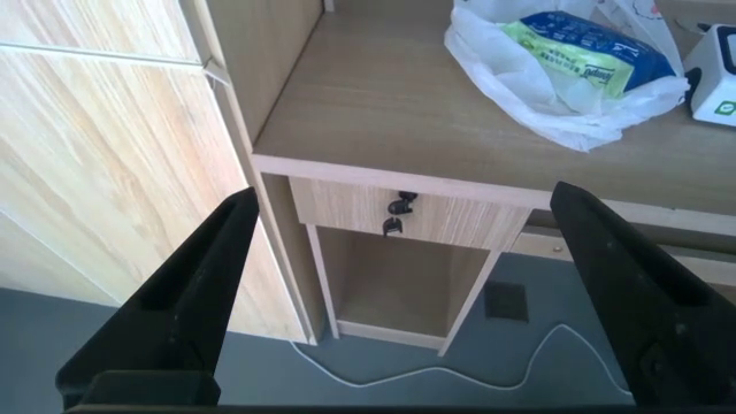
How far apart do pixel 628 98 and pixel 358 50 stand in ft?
1.121

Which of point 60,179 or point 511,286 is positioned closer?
point 60,179

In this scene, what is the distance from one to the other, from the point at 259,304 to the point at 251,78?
0.487 meters

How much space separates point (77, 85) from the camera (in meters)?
0.352

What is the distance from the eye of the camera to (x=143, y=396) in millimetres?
64

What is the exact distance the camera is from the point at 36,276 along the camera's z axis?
841 mm

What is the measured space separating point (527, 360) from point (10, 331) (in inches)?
54.11

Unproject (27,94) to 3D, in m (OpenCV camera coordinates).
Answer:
(-0.348, -0.125, 0.371)

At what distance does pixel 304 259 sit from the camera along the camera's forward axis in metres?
0.679

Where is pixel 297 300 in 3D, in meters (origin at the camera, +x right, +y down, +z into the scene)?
(-0.147, 0.161, 0.731)

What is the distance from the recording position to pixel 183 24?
0.943 feet

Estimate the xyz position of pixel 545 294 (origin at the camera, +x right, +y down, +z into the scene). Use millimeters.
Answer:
(493, 220, 1080)

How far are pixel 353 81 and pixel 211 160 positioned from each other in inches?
8.13

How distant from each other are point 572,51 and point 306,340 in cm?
78.5

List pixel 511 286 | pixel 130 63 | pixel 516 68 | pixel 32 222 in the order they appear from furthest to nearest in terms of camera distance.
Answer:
pixel 511 286 > pixel 32 222 > pixel 516 68 > pixel 130 63

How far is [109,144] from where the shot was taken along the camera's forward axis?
41.5 cm

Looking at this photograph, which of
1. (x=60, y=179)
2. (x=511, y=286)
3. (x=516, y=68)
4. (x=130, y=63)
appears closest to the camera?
(x=130, y=63)

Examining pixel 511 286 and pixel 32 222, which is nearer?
pixel 32 222

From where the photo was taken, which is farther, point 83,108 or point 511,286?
point 511,286

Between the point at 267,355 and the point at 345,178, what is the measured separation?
72.2 centimetres

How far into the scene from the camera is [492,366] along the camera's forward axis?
969 mm

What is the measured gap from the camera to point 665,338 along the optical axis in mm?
79

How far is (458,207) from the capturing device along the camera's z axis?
45.2 centimetres
